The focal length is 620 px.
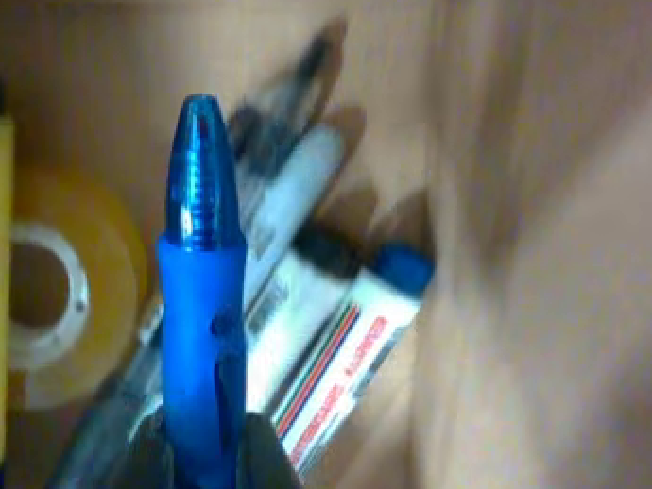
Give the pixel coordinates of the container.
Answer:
(556, 221)

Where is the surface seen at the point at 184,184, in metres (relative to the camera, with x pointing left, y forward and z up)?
(0.017, 0.073, 0.007)

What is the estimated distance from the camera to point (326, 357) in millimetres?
143

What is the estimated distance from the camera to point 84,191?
0.429ft

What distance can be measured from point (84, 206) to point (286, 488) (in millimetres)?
85

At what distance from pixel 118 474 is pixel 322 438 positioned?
8.5 centimetres

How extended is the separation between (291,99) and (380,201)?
0.032 meters

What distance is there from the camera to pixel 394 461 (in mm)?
167

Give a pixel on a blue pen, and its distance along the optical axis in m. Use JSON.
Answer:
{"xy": [201, 297], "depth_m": 0.076}

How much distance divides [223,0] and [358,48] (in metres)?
0.032

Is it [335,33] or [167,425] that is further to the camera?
[335,33]

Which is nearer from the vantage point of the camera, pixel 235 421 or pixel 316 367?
pixel 235 421

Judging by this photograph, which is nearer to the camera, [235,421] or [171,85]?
[235,421]

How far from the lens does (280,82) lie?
138 millimetres

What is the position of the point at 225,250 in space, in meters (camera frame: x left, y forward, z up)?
(0.013, 0.075, -0.001)

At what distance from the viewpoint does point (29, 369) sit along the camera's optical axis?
0.129 meters

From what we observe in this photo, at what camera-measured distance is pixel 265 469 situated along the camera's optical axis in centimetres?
7.4

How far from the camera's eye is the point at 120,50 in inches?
5.16

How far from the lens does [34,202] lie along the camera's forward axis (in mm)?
123
